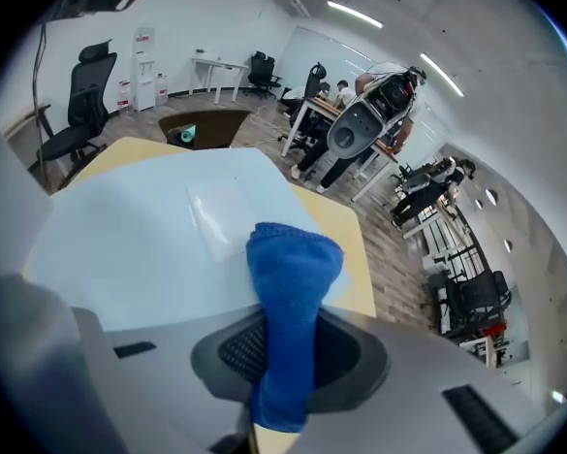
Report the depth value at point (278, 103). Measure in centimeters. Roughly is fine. 345 cm
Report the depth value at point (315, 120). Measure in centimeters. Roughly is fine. 149 cm
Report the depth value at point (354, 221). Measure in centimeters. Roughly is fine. 32 cm
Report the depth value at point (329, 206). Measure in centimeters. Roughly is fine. 32 cm
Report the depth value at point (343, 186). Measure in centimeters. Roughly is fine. 201 cm
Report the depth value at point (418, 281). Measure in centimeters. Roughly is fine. 152 cm
